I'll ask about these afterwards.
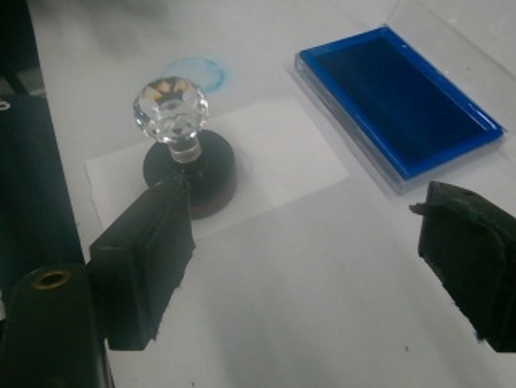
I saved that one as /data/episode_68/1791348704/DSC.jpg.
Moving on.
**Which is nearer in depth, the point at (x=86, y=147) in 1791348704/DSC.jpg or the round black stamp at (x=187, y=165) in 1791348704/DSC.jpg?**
The round black stamp at (x=187, y=165) in 1791348704/DSC.jpg.

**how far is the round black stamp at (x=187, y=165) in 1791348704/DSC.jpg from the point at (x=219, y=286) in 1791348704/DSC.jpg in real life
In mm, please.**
67 mm.

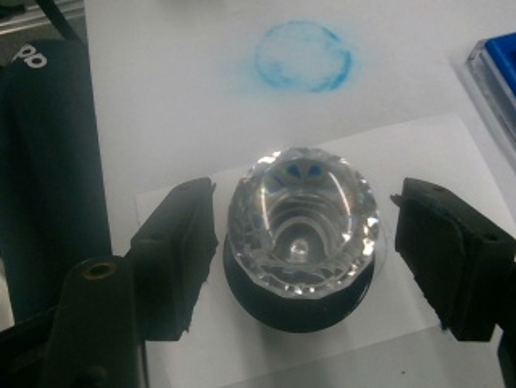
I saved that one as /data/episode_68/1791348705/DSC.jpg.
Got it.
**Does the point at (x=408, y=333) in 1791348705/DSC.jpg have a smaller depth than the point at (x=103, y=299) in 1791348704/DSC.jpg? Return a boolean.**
False

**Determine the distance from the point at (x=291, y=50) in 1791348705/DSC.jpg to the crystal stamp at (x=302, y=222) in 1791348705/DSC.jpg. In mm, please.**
118 mm.

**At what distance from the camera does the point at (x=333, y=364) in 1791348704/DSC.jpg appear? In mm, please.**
164 mm.

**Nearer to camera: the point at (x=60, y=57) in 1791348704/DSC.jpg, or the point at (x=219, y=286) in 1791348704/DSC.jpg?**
The point at (x=219, y=286) in 1791348704/DSC.jpg.

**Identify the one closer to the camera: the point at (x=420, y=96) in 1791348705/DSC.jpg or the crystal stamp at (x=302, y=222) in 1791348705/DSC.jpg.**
The crystal stamp at (x=302, y=222) in 1791348705/DSC.jpg.

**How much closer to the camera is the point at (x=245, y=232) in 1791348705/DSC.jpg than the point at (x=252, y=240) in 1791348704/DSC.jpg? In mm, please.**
111 mm.

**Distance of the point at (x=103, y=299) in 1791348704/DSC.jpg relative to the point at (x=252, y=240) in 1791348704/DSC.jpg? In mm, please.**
135 mm.

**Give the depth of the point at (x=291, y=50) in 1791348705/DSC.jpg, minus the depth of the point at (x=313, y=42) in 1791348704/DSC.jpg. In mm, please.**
-121 mm.

